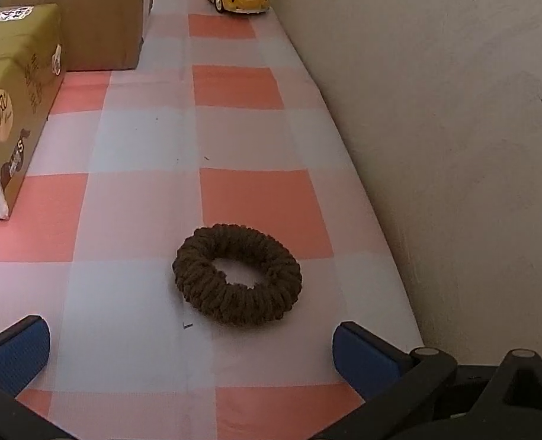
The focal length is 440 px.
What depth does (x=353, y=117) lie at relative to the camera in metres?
0.251

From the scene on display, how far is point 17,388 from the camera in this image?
97 mm

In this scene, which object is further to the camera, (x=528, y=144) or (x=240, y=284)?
(x=240, y=284)

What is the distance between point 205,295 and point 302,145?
12.1 centimetres

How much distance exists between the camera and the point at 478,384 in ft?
0.274

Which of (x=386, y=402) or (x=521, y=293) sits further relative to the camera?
(x=521, y=293)

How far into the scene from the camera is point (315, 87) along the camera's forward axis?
29.5cm

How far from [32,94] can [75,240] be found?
0.286 ft

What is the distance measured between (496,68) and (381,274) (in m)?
0.099

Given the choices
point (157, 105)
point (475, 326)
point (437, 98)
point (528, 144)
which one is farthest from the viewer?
point (157, 105)

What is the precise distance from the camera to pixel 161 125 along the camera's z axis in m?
0.239

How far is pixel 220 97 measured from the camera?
0.878 feet

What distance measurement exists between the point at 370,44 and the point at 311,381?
6.87 inches

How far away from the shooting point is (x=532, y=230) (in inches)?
4.91

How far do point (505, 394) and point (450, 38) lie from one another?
0.458ft

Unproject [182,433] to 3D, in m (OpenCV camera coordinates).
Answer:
(-0.026, 0.068, 0.127)

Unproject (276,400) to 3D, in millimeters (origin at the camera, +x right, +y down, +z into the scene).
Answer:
(4, 60, 141)

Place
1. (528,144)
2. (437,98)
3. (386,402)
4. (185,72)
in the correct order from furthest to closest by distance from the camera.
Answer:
(185,72), (437,98), (528,144), (386,402)

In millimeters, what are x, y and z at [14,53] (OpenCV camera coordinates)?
(-117, -80, 171)

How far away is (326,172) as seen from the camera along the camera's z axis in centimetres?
23.1

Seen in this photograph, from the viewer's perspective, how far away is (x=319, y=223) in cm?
20.4

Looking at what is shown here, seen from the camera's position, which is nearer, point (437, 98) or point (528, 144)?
point (528, 144)

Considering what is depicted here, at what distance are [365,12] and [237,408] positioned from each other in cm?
20.9
